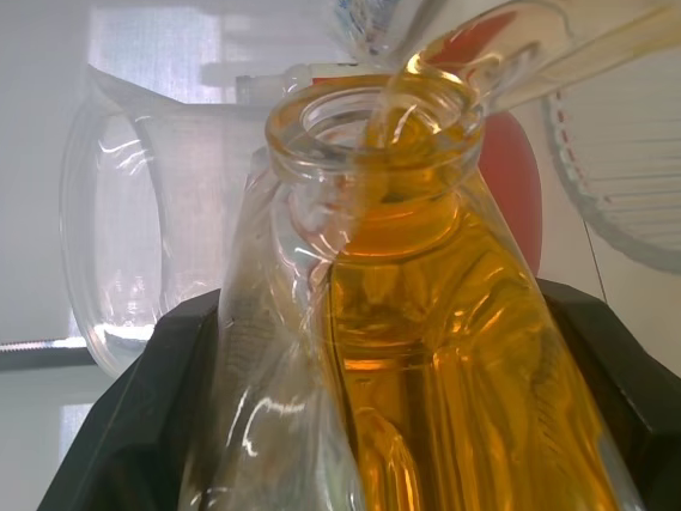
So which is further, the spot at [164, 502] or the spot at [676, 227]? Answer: That would be the spot at [676, 227].
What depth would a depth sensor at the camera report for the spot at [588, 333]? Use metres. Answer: Approximately 0.072 m.
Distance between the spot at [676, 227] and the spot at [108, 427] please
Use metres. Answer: Roughly 0.190 m in a straight line.
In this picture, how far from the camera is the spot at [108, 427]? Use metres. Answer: About 0.059 m.
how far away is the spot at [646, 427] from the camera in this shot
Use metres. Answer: Looks like 0.061 m.
